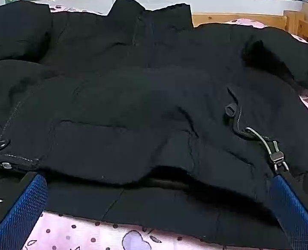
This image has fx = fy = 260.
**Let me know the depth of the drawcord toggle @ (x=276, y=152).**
0.183 metres

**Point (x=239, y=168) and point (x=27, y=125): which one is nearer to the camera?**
Point (x=239, y=168)

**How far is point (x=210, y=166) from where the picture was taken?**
0.172 metres

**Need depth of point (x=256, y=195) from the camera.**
0.155 metres

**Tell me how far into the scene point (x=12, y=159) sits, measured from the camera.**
0.174 metres

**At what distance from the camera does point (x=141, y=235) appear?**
0.168 metres

